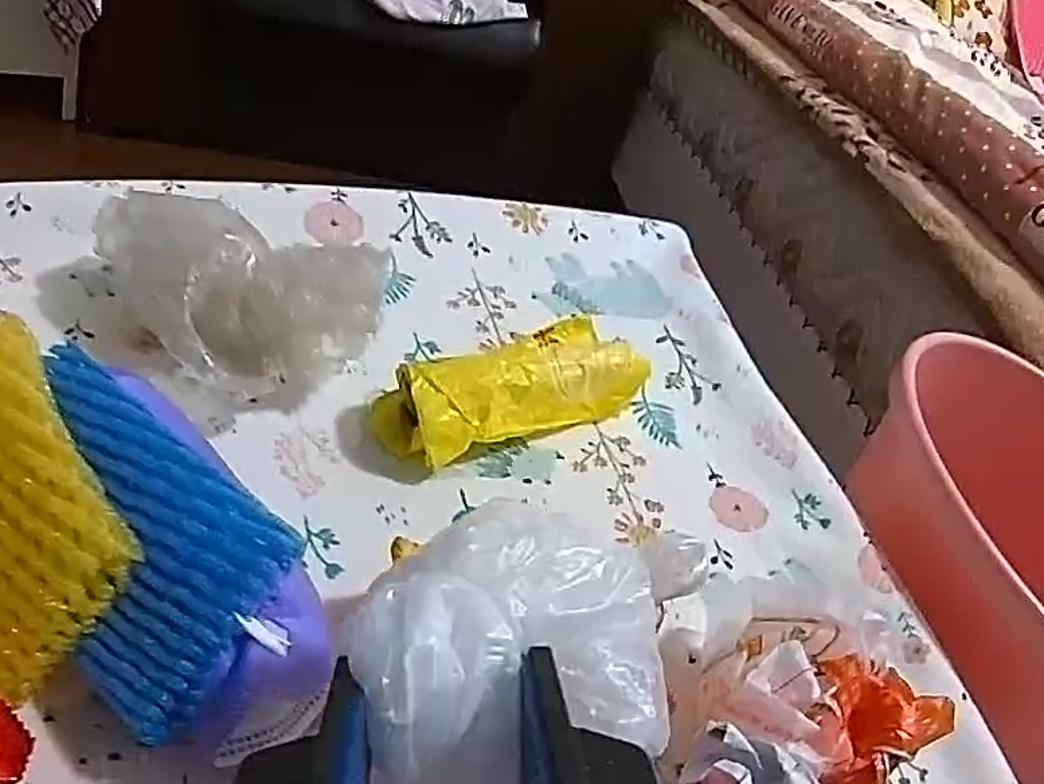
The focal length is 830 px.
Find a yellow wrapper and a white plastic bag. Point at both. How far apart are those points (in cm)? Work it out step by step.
Yellow wrapper: pixel (562, 377), depth ~ 25.5 cm
White plastic bag: pixel (255, 322), depth ~ 23.1 cm
Offset in the image plane ~ 9.2 cm
Depth offset = 25.5 - 23.1 = 2.4 cm
Total distance = sqrt(offset in the image plane**2 + depth offset**2) = sqrt(9.2**2 + 2.4**2) = 9.5 cm
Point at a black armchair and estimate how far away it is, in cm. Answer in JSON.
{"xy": [234, 36], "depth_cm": 115.2}
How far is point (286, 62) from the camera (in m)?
1.19
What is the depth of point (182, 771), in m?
0.16
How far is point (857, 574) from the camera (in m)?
0.25
